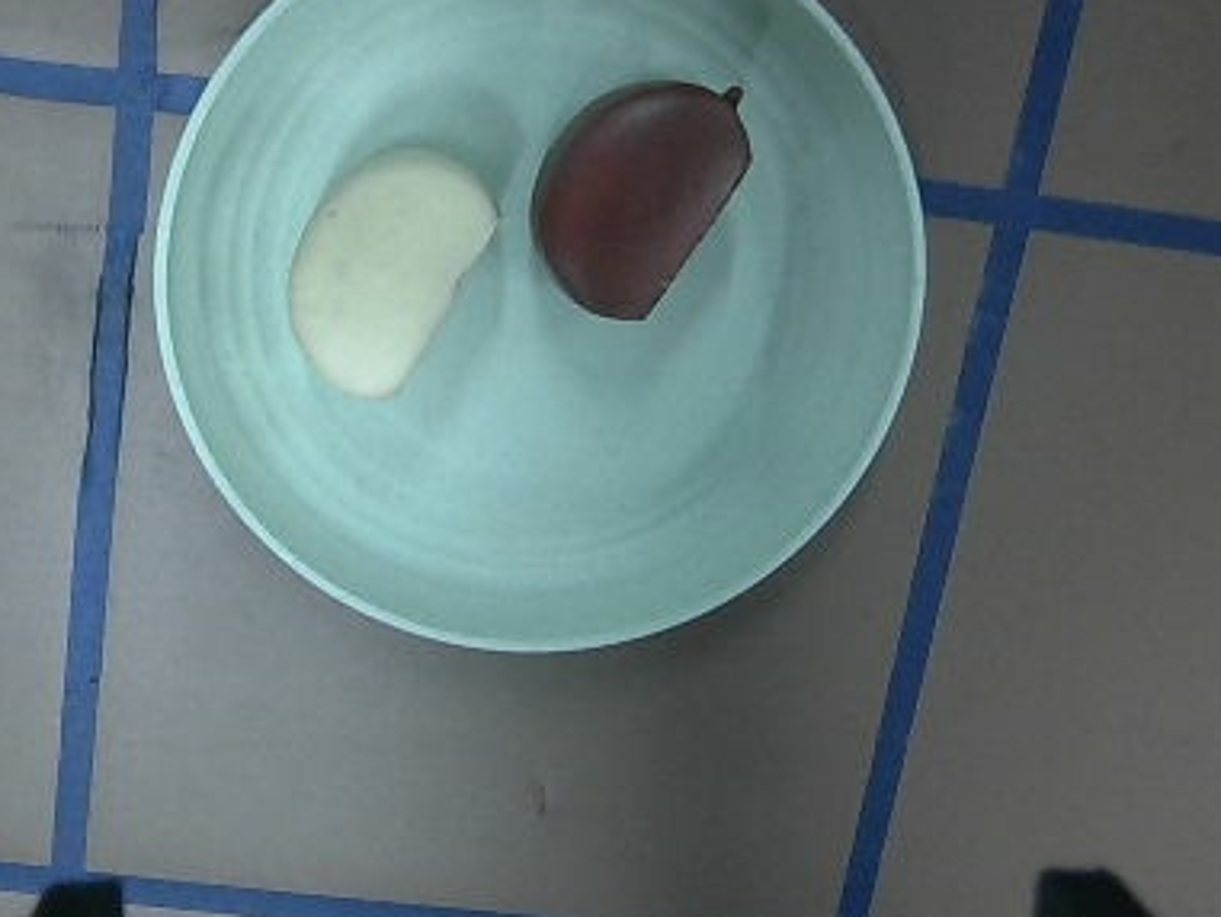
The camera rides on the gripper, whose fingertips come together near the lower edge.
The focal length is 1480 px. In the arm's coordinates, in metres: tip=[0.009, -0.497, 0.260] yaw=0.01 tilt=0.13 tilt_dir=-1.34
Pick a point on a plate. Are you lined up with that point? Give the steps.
Plate: at (578, 479)
Going straight down, the gripper lands at: (471, 372)
Gap right in the image ~ 0.030 m
Gap up in the image ~ -0.032 m
Image right, in the arm's axes = (cos(yaw), sin(yaw)) = (cos(0.01), sin(0.01)) = (1.000, 0.010)
Image up, in the arm's axes = (-sin(yaw), cos(yaw)) = (-0.010, 1.000)
Move = gap right * image right + gap up * image up = 0.030 * (1.000, 0.010) + (-0.032) * (-0.010, 1.000) = (0.030, -0.032) m
Goal = tip + move = (0.009, -0.497) + (0.030, -0.032) = (0.039, -0.529) m
Length of the move = sqrt(0.030**2 + (-0.032)**2) = 0.044 m
Lined up (within 0.02 m)? 0.044 >= 0.02, so no
